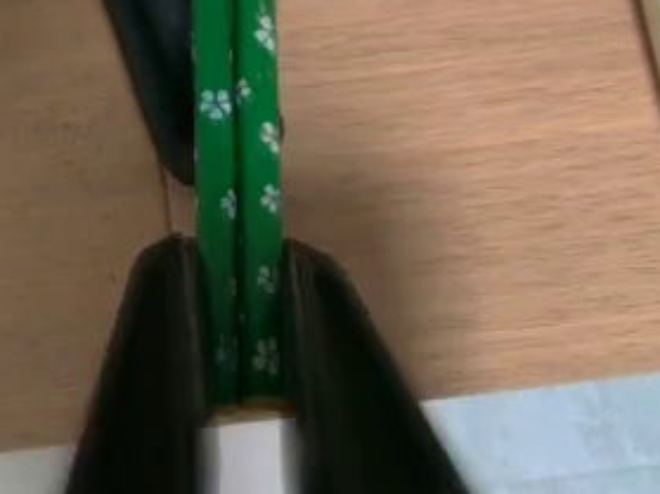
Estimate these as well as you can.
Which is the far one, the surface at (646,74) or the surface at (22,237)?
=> The surface at (646,74)
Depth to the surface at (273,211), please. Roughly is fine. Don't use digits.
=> Twelve centimetres
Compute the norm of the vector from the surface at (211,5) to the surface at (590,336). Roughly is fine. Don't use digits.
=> Ten centimetres
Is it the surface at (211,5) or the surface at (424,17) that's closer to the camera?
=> The surface at (211,5)
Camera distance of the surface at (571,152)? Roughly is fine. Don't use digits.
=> Sixteen centimetres
